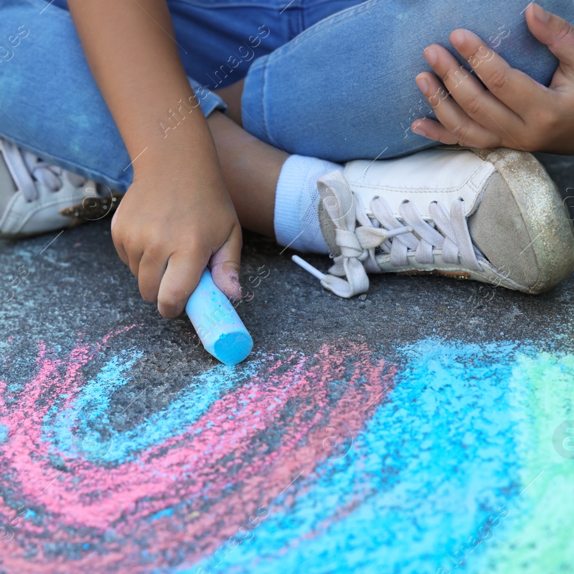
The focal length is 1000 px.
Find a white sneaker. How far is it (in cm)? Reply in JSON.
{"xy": [446, 220], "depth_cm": 61.1}
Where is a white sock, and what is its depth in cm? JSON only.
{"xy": [300, 203], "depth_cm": 66.0}
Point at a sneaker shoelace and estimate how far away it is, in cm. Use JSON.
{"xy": [388, 235], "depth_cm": 63.4}
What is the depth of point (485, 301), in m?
0.620
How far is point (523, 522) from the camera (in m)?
0.488
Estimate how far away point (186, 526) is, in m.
0.502
